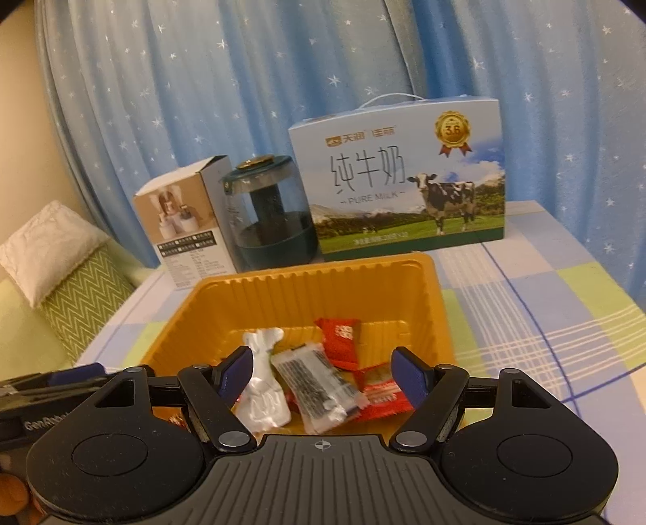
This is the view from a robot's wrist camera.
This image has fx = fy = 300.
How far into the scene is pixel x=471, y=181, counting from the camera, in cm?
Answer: 34 centimeters
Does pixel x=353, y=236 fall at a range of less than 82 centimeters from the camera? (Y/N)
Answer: Y
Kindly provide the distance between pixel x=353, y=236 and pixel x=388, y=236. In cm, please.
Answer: 5 centimeters
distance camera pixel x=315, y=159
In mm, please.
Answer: 355 millimeters
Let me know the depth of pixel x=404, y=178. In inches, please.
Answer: 14 inches
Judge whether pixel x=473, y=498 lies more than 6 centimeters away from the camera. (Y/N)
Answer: N
